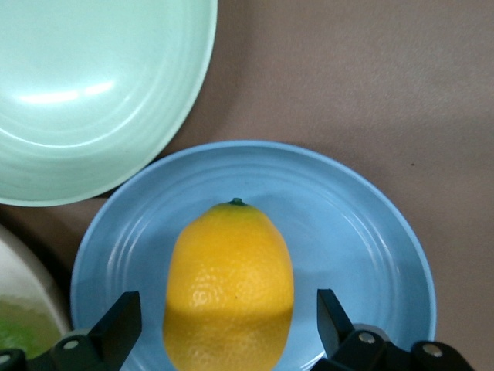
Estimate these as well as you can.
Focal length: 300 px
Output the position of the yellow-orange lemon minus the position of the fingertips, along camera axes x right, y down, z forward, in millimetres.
3, -21, -38
